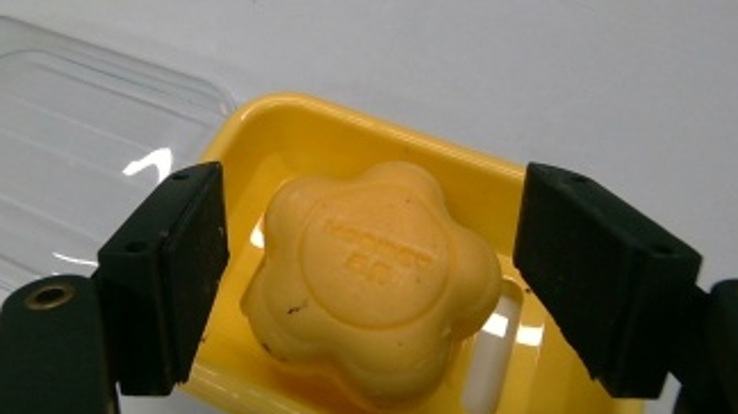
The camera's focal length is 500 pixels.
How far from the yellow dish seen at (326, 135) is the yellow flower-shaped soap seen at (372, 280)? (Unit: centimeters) 6 centimeters.
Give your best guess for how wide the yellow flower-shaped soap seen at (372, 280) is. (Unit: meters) 0.06 meters.
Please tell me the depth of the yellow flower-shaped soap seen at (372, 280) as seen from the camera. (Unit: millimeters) 116 millimeters.
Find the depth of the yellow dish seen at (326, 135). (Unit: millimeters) 160 millimeters.
